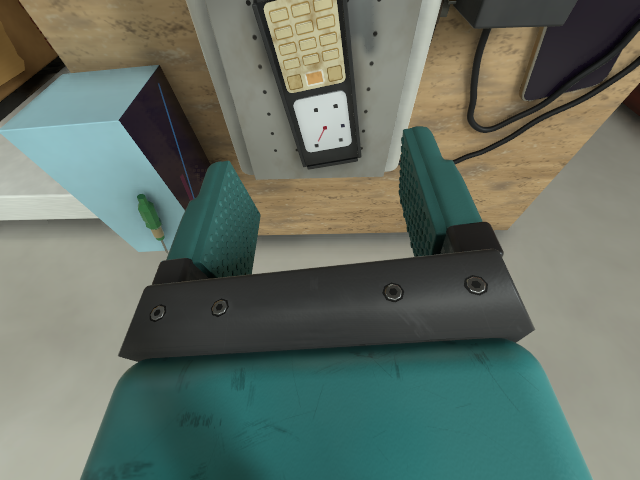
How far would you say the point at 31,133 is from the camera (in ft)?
0.675

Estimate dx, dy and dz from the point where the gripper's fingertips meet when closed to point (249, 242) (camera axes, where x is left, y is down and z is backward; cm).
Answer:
(3.4, 3.0, -0.1)

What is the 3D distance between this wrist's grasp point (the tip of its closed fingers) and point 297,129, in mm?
80

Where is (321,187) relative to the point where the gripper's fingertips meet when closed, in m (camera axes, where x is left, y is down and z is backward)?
(-0.002, -0.044, -0.252)

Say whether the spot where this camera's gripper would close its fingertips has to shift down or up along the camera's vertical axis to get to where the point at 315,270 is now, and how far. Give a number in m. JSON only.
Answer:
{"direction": "down", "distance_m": 0.037}

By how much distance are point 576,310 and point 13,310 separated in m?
0.854

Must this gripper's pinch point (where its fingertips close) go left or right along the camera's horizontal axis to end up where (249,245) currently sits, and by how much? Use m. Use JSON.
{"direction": "left", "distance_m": 0.034}

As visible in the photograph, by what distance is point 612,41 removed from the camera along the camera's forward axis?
232mm

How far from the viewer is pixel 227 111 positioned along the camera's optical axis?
0.658ft

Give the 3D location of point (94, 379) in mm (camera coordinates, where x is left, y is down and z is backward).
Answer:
(300, 186, -362)

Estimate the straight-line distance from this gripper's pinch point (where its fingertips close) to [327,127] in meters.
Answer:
0.077

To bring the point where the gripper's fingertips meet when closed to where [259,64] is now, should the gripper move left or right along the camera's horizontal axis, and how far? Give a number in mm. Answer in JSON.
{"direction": "left", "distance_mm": 37}

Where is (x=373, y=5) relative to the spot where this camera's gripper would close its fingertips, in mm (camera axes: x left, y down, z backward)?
(-28, -93, -13)

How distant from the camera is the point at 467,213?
78 millimetres

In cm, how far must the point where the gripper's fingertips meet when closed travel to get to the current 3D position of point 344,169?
10.8

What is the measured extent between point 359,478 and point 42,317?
1.871 ft

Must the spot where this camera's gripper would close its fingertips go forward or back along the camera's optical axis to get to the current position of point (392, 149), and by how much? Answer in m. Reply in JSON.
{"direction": "forward", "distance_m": 0.100}

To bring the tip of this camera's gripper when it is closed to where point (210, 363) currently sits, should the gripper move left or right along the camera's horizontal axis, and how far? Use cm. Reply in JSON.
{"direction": "left", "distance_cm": 2.5}

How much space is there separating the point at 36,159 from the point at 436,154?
1.008 ft

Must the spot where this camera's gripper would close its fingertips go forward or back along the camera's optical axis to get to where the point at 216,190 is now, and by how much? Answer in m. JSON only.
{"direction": "back", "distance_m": 0.020}
